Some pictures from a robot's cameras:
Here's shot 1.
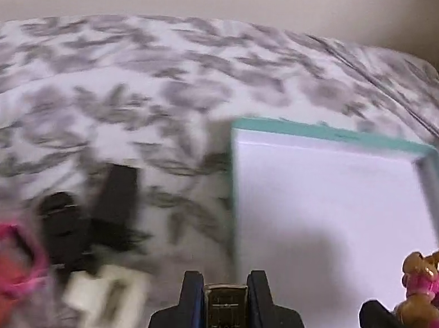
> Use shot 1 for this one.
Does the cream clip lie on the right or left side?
left
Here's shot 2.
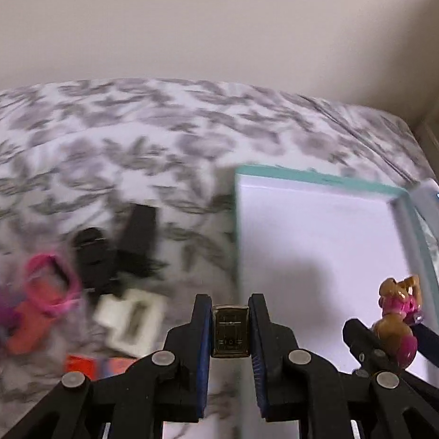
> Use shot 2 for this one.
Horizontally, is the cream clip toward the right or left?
left
